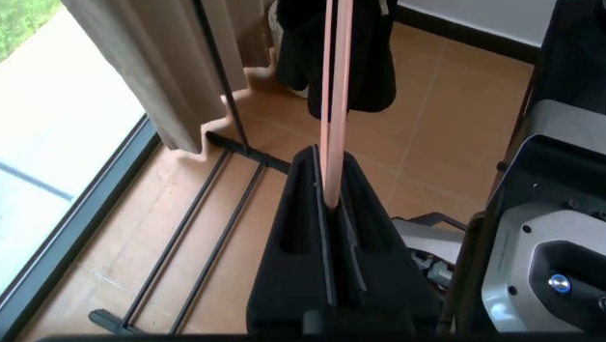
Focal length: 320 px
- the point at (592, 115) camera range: 332 mm.
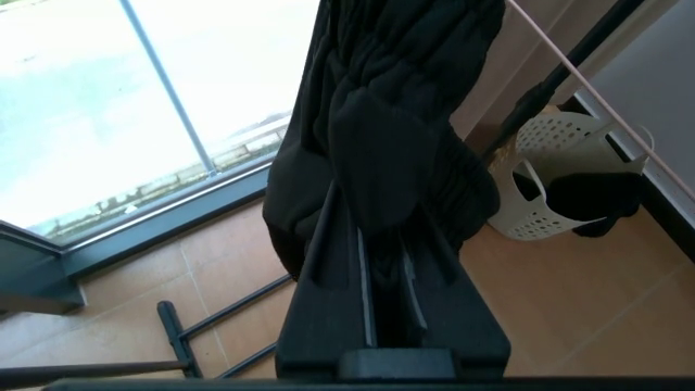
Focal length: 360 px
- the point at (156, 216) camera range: 1165 mm.
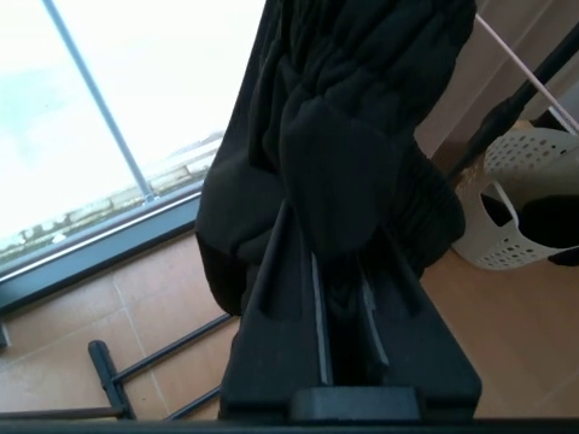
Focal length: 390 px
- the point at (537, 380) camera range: 1157 mm.
